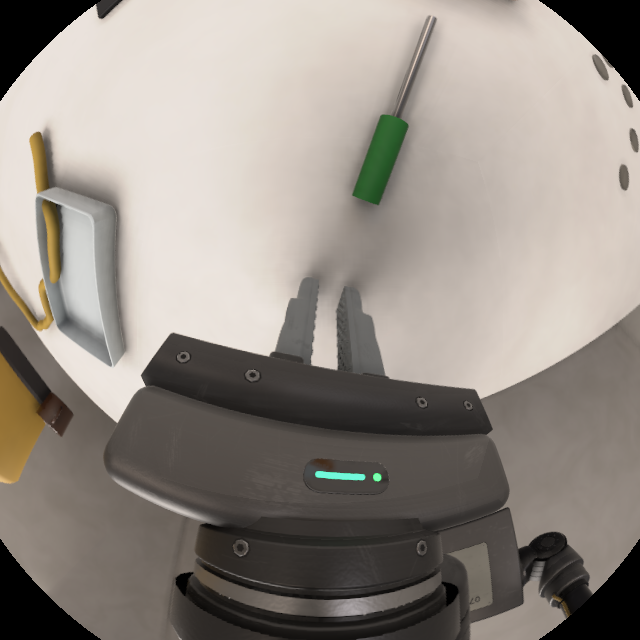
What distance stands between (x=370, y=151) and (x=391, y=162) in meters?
0.012

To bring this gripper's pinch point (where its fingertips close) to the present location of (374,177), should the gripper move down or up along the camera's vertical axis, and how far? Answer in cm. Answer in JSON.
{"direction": "up", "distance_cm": 5.6}

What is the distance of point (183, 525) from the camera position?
1.373 metres

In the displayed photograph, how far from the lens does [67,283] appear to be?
0.503 ft

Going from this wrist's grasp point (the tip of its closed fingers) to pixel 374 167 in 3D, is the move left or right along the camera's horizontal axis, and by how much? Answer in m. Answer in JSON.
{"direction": "right", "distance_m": 0.022}

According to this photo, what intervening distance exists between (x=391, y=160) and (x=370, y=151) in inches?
0.46

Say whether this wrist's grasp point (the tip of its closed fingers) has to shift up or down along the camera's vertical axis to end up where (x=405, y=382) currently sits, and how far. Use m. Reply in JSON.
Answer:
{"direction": "down", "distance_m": 0.036}

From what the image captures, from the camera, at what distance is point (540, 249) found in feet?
0.403

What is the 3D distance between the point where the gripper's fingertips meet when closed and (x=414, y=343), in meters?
0.086

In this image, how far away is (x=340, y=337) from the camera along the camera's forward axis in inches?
4.81

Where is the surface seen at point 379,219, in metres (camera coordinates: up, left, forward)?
(0.060, -0.036, 0.128)

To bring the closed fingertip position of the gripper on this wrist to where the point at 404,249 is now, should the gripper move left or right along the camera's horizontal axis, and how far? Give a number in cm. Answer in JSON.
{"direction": "right", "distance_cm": 4.9}

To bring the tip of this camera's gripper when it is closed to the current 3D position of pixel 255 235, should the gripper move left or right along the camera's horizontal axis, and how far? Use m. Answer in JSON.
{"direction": "left", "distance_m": 0.046}

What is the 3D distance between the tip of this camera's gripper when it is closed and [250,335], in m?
0.075

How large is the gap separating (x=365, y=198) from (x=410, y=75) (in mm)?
81

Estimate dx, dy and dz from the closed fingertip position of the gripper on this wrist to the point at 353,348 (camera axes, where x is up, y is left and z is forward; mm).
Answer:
(-28, -9, -53)

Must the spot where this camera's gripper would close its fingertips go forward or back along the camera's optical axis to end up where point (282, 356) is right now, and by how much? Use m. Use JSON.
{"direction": "back", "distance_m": 0.072}

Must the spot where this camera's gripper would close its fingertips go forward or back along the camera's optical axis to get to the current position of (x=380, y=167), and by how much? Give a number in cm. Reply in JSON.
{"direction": "back", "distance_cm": 5.5}

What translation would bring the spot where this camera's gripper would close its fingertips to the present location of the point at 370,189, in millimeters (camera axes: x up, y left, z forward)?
(51, -21, -47)

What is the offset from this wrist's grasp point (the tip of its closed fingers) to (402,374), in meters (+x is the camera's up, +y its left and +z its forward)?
(-0.067, -0.071, 0.052)
